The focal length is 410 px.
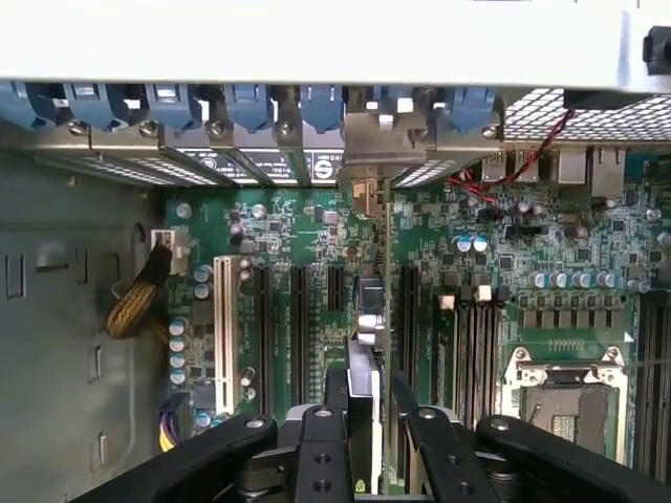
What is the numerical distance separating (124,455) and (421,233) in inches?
7.48

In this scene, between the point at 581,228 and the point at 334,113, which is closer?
the point at 334,113

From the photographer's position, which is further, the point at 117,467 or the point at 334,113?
the point at 117,467

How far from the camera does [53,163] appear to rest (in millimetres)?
137

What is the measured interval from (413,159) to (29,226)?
0.417 feet

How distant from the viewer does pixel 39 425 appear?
0.459ft

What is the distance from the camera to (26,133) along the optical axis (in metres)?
0.12

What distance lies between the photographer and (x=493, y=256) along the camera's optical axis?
236 mm

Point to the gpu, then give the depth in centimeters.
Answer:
(372,315), 14.9 centimeters

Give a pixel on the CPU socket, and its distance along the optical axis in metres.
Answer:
(565, 393), 0.239 metres

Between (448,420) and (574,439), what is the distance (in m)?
0.19

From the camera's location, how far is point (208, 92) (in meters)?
0.12

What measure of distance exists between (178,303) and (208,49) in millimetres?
179

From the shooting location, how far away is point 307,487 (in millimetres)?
74

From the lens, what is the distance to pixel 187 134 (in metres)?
0.12

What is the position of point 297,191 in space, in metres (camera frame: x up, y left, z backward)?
(0.036, 0.021, -0.231)

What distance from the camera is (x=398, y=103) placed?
0.398 feet

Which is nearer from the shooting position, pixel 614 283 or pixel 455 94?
pixel 455 94

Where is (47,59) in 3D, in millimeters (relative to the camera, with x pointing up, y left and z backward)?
(37, 54, -77)
